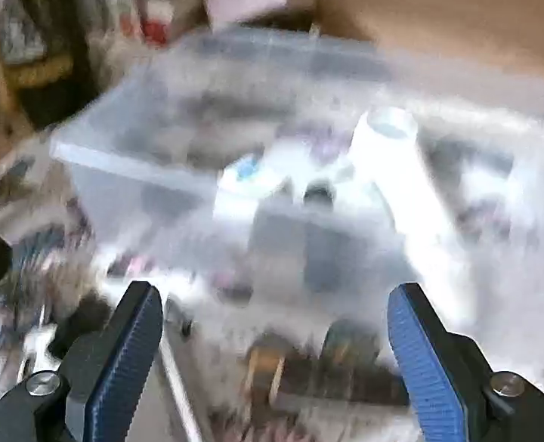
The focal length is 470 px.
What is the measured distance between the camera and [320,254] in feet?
0.616

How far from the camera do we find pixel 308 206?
6.95 inches

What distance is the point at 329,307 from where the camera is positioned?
0.215 meters

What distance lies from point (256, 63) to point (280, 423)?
9.81 inches

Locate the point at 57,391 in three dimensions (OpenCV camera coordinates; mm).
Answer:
(-38, 31, 74)

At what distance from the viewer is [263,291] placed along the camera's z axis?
225 millimetres

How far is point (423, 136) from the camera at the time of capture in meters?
0.327

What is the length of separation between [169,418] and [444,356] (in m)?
0.142

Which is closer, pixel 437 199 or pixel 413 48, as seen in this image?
pixel 437 199

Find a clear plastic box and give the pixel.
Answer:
(148, 160)

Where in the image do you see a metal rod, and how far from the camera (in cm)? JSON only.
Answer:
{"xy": [193, 425], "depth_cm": 17.7}

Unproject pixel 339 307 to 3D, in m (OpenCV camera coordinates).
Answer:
(0.031, 0.040, 0.211)

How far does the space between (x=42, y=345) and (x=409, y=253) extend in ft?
0.598

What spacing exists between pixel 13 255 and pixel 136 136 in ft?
0.355

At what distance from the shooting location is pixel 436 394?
83 mm

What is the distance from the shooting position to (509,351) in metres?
0.186

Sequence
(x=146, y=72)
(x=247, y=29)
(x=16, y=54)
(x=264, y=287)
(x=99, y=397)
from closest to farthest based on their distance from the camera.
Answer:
(x=99, y=397) → (x=264, y=287) → (x=146, y=72) → (x=16, y=54) → (x=247, y=29)

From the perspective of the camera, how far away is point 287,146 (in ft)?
1.076

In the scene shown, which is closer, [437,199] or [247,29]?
[437,199]
